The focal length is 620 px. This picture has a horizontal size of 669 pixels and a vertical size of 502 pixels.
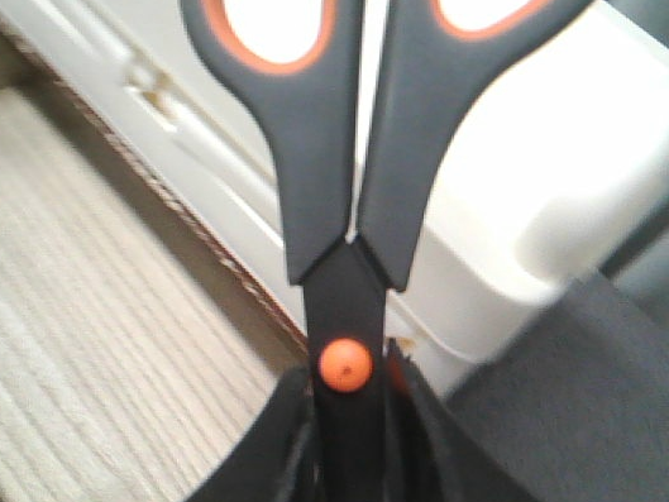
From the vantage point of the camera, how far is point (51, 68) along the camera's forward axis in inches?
12.75

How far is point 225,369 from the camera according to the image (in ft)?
1.145

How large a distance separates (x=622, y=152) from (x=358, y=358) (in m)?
0.141

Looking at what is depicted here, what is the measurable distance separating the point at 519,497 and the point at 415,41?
7.3cm

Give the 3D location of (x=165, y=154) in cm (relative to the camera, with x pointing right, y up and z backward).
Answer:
(-7.8, 4.5, -28.9)

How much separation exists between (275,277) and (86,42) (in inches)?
5.49

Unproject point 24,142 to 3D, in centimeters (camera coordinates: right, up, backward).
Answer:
(-19.3, 6.8, -39.2)

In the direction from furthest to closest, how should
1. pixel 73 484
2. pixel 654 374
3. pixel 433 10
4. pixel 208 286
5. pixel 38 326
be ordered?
pixel 654 374, pixel 208 286, pixel 38 326, pixel 73 484, pixel 433 10

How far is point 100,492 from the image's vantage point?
29.5cm

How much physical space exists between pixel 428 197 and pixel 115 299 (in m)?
0.277

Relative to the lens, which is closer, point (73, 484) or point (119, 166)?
point (73, 484)

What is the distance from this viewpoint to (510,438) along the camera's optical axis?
376 millimetres

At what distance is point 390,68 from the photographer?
4.24 inches

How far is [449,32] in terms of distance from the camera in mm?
106

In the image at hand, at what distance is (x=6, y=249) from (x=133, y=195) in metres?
0.079

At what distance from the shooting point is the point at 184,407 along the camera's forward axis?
0.330m

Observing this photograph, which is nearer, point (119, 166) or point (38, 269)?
point (38, 269)

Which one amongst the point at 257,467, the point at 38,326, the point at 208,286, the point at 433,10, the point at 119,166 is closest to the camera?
the point at 257,467

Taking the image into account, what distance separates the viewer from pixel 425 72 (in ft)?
0.353

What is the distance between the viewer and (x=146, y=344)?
0.343 metres

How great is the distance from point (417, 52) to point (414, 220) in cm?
3.0

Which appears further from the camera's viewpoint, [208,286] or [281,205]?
[208,286]

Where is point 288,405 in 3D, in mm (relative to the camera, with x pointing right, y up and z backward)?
(-7, -24, -96)
